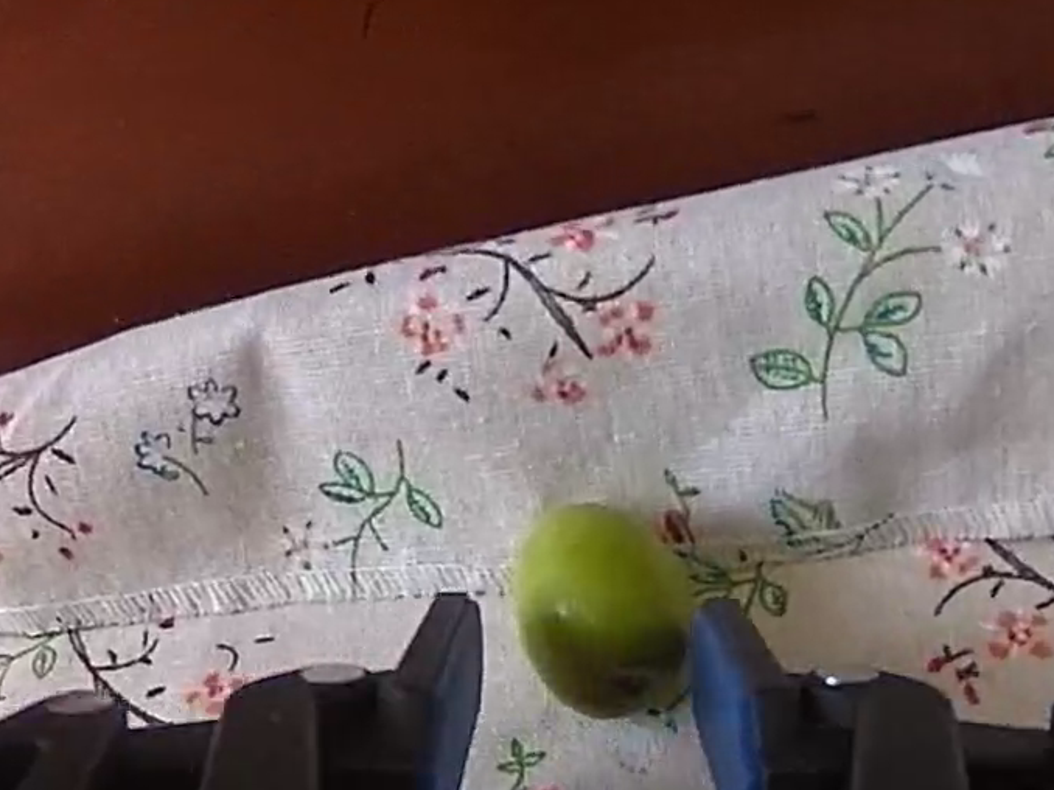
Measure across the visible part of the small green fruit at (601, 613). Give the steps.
Physical size ≈ 3.3 cm
Opposite edges: (601, 504), (601, 719)
Apparent size = 719 − 504 = 215 px
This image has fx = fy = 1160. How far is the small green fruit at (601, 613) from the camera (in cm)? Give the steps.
Depth = focal length × physical size / apparent size = 1160 × 3.3 / 215 = 17.8 cm
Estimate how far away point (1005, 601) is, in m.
0.177
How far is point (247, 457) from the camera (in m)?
0.199
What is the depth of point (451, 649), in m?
0.120
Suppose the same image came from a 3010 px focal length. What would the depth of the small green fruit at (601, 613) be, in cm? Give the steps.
Depth = focal length × physical size / apparent size = 3010 × 3.3 / 215 = 46.2 cm
